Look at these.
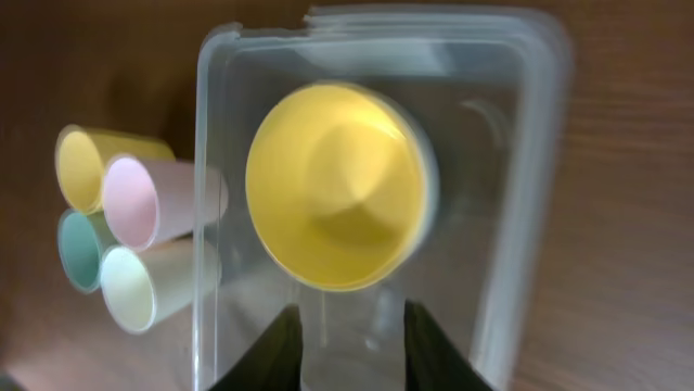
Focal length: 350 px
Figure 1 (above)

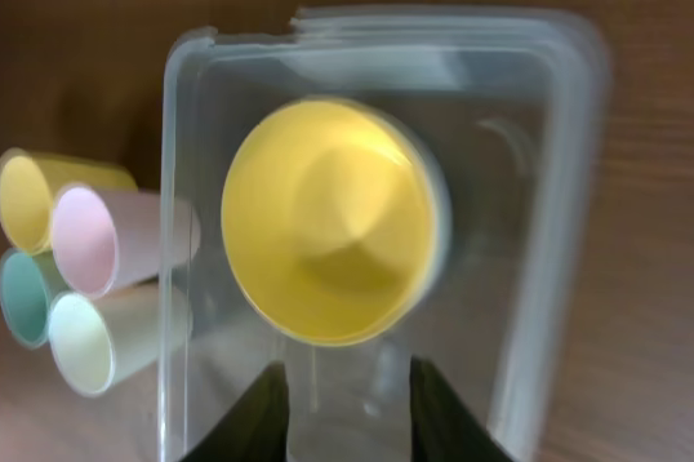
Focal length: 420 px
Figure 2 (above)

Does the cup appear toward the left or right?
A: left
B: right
A
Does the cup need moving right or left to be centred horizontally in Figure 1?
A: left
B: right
B
